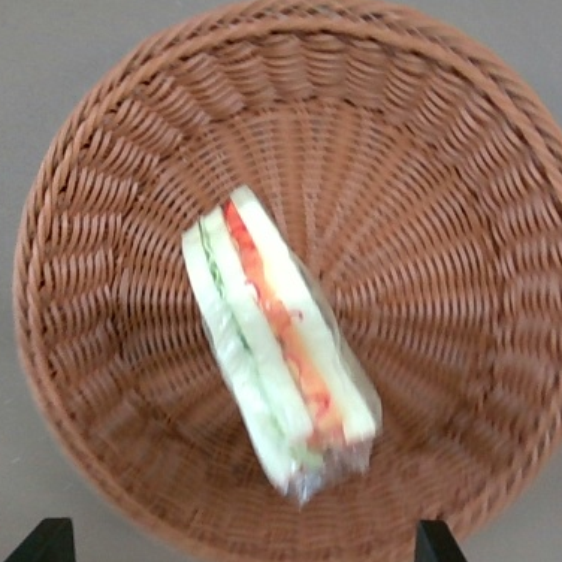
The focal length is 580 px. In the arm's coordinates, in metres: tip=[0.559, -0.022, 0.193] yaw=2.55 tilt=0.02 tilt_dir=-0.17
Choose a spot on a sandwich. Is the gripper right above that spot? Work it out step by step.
Sandwich: pixel (281, 350)
Where the gripper would land: (264, 445)
Gap right in the picture ≈ 0.006 m
Gap up in the picture ≈ 0.034 m
Picture right, in the arm's axes = (cos(yaw), sin(yaw)) = (cos(2.55), sin(2.55)) = (-0.830, 0.558)
Picture up, in the arm's axes = (-sin(yaw), cos(yaw)) = (-0.558, -0.830)
Move = gap right × picture right + gap up × picture up = 0.006 × (-0.830, 0.558) + 0.034 × (-0.558, -0.830) = (-0.024, -0.025) m
New position = tip + move = (0.559, -0.022) + (-0.024, -0.025) = (0.535, -0.047) m
Length of the move = √((-0.024)² + (-0.025)²) = 0.035 m
Lined up (within 0.02 m)? 0.035 ≥ 0.02, so no
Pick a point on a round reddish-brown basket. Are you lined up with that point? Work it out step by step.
Round reddish-brown basket: pixel (109, 171)
Where the gripper would land: (264, 445)
Gap right in the picture ≈ -0.083 m
Gap up in the picture ≈ 0.116 m
Picture right, in the arm's axes = (cos(yaw), sin(yaw)) = (cos(2.55), sin(2.55)) = (-0.830, 0.558)
Picture up, in the arm's axes = (-sin(yaw), cos(yaw)) = (-0.558, -0.830)
Move = gap right × picture right + gap up × picture up = -0.083 × (-0.830, 0.558) + 0.116 × (-0.558, -0.830) = (0.004, -0.143) m
New position = tip + move = (0.559, -0.022) + (0.004, -0.143) = (0.563, -0.165) m
Length of the move = √(0.004² + (-0.143)²) = 0.143 m
Lined up (within 0.02 m)? 0.143 ≥ 0.02, so no
